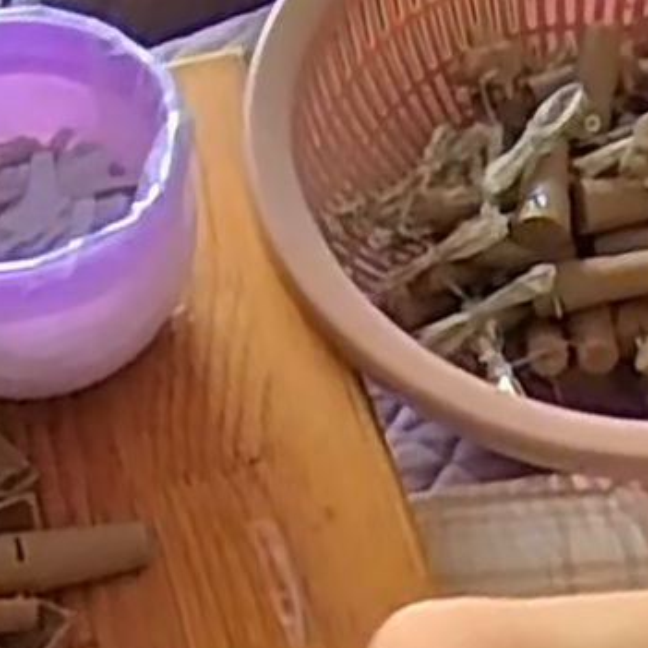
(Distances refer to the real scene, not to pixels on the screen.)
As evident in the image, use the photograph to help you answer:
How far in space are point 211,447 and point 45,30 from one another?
0.146 m

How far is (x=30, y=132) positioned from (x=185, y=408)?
0.363ft

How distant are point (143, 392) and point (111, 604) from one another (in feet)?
0.253

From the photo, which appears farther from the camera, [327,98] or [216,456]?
[327,98]

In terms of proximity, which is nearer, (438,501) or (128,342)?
(128,342)

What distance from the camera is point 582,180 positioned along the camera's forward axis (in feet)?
1.850

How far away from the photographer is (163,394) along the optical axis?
48.8 cm

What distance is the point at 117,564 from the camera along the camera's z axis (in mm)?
446

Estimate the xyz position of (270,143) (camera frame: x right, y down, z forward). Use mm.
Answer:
(-20, -68, 542)

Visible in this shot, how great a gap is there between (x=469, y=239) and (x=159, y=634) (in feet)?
0.662

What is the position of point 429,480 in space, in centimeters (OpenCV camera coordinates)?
(4.3, 6.4, 59.4)

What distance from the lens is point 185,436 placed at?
0.477 m

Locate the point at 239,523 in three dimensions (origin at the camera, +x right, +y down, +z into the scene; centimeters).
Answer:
(-2.7, 6.3, 45.8)

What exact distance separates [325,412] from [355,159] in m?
0.151

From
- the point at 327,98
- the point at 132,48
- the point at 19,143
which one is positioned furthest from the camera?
the point at 327,98

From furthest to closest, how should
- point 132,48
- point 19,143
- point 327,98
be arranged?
point 327,98 > point 19,143 > point 132,48

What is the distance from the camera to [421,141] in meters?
0.635

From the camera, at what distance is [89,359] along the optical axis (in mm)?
451

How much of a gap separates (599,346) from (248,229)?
141mm

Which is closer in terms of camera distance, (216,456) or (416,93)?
(216,456)

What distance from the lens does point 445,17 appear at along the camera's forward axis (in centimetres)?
62.3

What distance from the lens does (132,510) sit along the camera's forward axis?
0.458m

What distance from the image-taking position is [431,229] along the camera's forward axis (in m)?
0.568
